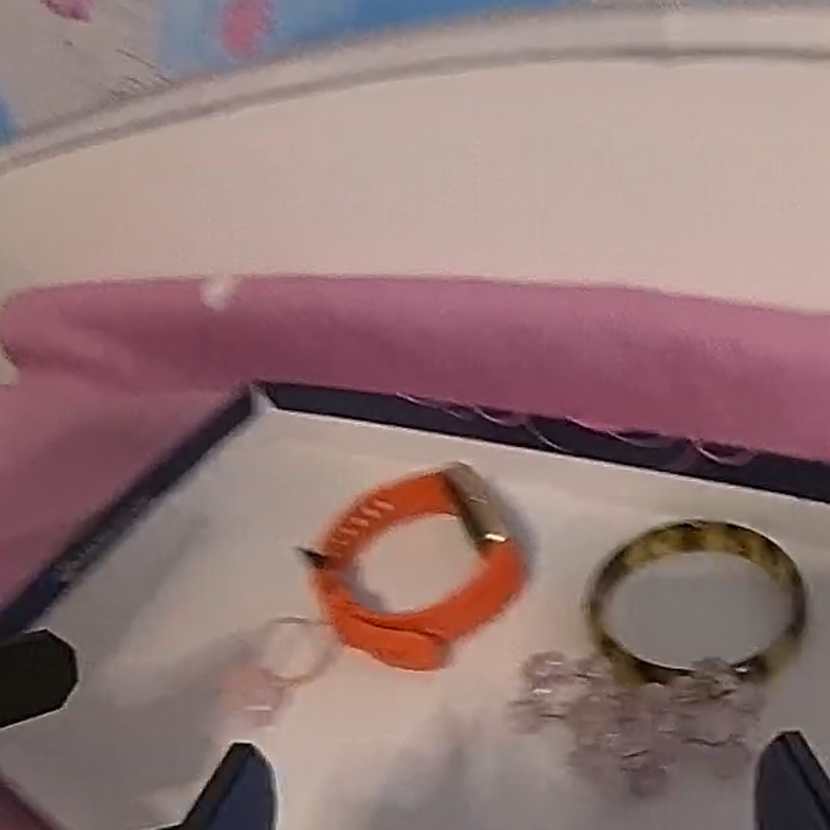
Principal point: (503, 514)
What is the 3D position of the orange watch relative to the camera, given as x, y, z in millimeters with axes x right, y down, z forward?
(-25, 25, 225)

